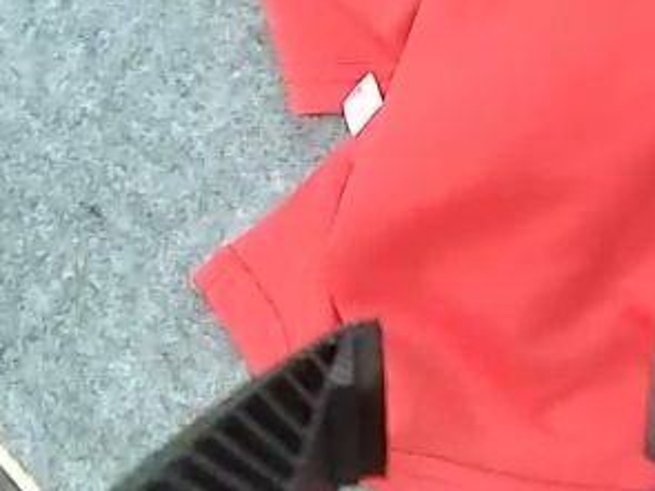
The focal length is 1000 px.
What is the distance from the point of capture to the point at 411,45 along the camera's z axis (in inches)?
10.49

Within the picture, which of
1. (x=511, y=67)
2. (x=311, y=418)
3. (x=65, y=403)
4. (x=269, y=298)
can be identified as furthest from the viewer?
(x=65, y=403)

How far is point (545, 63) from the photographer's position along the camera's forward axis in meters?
0.248

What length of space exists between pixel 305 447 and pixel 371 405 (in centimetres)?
1.5

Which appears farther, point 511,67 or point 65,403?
point 65,403

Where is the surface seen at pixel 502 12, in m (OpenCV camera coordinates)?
(0.045, -0.060, 0.251)

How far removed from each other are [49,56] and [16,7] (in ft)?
0.078

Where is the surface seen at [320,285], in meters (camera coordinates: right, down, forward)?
(-0.002, 0.012, 0.305)

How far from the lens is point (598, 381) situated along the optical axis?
0.282 m

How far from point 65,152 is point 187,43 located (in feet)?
0.185

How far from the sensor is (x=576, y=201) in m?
0.258

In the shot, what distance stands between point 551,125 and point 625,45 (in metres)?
0.027

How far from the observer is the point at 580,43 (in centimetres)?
24.5

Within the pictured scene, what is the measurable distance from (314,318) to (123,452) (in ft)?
0.267

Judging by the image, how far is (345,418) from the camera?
121 mm

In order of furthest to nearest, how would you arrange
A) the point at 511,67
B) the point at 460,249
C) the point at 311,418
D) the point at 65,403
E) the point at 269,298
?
the point at 65,403 → the point at 269,298 → the point at 460,249 → the point at 511,67 → the point at 311,418

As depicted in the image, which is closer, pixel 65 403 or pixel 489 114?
pixel 489 114

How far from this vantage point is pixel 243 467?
0.105 m

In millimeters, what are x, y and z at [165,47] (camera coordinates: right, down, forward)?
(-56, -68, 350)

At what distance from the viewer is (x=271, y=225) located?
0.322 metres

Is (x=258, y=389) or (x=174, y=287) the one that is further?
(x=174, y=287)

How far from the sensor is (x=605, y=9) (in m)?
0.243

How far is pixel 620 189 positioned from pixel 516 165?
0.028 meters
